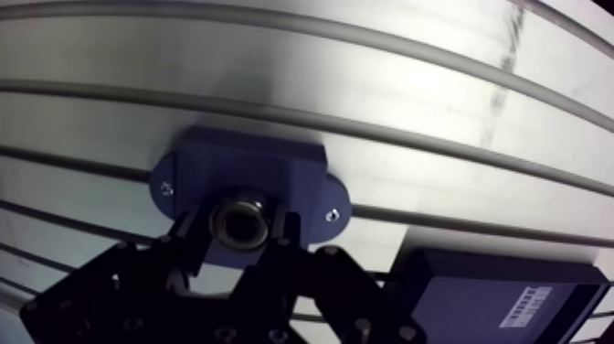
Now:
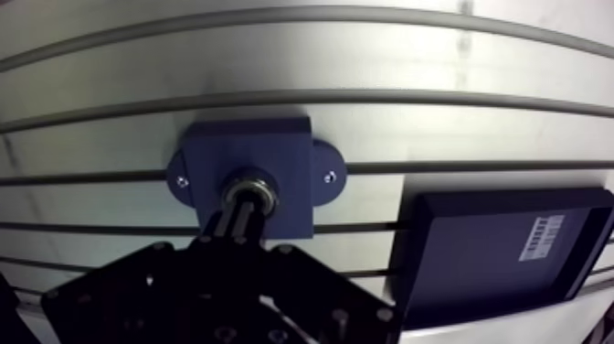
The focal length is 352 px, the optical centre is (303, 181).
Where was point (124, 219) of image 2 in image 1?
[93, 215]
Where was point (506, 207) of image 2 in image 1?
[503, 274]
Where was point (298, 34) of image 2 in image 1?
[332, 52]
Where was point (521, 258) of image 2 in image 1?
[501, 325]
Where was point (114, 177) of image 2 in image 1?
[91, 168]
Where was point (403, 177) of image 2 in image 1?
[406, 227]
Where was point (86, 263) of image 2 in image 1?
[42, 253]
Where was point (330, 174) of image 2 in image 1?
[332, 212]
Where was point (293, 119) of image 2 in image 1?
[306, 145]
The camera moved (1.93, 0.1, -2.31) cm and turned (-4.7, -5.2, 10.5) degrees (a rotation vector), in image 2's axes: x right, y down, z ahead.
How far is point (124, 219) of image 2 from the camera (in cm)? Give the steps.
In image 1: (93, 215)
Lens distortion: too large to triangulate
Estimated depth ~ 25.0 cm
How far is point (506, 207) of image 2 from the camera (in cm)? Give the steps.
In image 1: (503, 274)
Lens distortion: too large to triangulate
Estimated depth ~ 22.2 cm
